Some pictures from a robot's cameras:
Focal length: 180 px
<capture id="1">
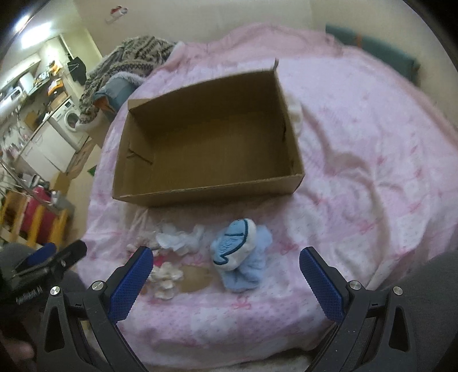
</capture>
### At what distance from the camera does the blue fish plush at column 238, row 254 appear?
0.178 meters

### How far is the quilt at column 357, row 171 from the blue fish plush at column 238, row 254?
0.252 meters

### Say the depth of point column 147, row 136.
0.340 meters

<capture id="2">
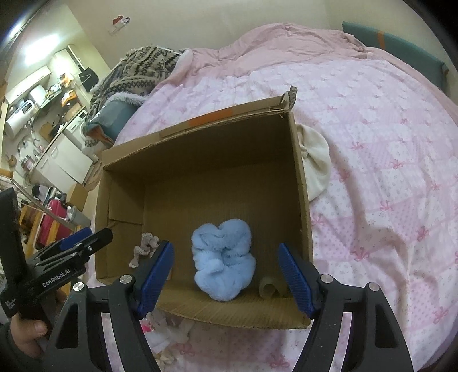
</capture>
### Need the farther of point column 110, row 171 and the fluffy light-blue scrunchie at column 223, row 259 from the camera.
Point column 110, row 171

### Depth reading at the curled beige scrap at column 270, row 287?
0.173 meters

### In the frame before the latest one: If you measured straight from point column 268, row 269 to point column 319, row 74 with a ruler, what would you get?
0.696 meters

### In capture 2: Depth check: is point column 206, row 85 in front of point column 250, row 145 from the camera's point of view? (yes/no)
No

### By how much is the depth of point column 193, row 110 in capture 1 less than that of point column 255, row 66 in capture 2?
0.384 meters

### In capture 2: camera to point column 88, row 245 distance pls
0.135 meters

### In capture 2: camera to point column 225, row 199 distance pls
0.253 meters

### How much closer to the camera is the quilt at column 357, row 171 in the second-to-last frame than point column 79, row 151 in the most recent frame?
1.677 meters

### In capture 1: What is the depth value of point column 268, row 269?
0.206 meters

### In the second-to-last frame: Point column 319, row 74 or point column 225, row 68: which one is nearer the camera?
Point column 319, row 74

